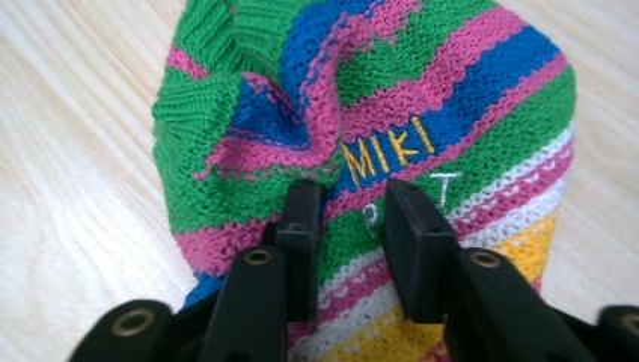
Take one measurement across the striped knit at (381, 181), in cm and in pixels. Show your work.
Physical span ~ 11.0 cm
Edge pixels: (163, 181), (564, 181)
Apparent span = 564 - 163 = 401 px
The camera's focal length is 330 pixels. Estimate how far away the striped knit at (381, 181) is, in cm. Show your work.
Distance from the camera = focal length * physical span / apparent span = 330 * 11.0 / 401 = 9.1 cm
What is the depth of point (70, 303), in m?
0.114
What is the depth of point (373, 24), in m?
0.098
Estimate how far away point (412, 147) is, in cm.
9.8
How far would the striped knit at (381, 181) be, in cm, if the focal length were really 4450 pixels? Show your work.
Distance from the camera = focal length * physical span / apparent span = 4450 * 11.0 / 401 = 122.1 cm
